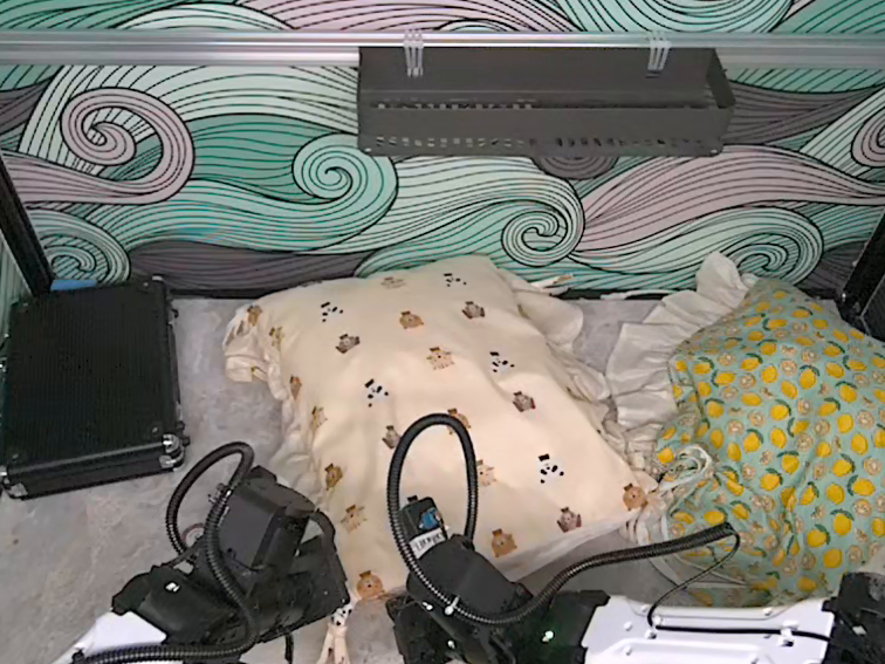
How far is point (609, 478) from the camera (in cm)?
96.3
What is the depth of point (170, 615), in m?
0.580
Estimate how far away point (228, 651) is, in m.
0.608
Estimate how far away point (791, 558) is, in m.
0.939
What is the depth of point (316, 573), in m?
0.746
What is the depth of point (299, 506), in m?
0.664
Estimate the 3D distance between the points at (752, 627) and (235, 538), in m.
0.363
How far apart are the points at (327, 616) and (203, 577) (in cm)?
14.0
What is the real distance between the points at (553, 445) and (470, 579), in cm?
34.6
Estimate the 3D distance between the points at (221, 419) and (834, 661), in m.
0.795
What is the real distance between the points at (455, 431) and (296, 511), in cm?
17.0
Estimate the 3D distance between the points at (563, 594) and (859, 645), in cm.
22.0
